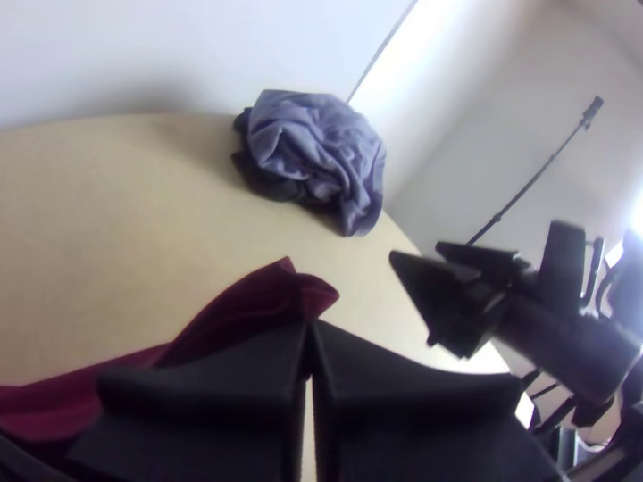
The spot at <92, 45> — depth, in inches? About 12.5 in
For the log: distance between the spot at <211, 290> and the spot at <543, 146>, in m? About 1.628 m
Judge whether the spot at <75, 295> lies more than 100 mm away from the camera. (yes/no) Yes
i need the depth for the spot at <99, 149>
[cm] About 30.7 cm
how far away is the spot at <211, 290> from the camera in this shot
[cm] About 27.5 cm
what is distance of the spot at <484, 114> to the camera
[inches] About 54.1 in
